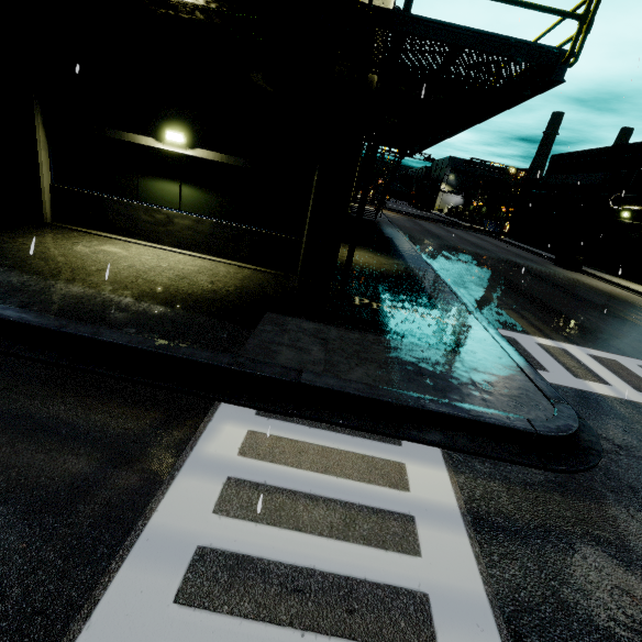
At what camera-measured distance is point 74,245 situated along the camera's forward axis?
8.65 metres

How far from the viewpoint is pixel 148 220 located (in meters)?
9.75

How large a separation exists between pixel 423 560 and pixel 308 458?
145 cm

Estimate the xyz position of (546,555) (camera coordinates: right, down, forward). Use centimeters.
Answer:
(217, 225, 333)

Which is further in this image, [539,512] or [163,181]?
[163,181]

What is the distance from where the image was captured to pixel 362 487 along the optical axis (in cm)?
368

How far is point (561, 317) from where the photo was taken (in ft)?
40.8

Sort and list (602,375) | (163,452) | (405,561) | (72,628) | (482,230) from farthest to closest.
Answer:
(482,230) > (602,375) > (163,452) > (405,561) > (72,628)

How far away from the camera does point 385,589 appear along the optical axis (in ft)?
9.15

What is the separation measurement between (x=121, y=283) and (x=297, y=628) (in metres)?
6.96

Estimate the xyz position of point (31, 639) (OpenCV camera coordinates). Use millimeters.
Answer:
(-1726, 1900, 2172)

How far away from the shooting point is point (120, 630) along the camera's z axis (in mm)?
2280

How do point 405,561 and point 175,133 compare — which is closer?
point 405,561

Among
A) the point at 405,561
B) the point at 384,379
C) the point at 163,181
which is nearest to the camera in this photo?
the point at 405,561

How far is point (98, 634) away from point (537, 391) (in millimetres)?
6309

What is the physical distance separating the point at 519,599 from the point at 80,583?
3.36 metres

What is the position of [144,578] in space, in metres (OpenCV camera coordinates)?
(-1.25, 1.84, 2.57)

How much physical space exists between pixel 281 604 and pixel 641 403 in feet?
26.4

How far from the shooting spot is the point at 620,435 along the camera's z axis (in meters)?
5.64

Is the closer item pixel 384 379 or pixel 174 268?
pixel 384 379

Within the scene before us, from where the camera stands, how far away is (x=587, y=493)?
13.9 ft

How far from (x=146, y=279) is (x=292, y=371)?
462 cm

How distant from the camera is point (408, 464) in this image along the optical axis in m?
4.12
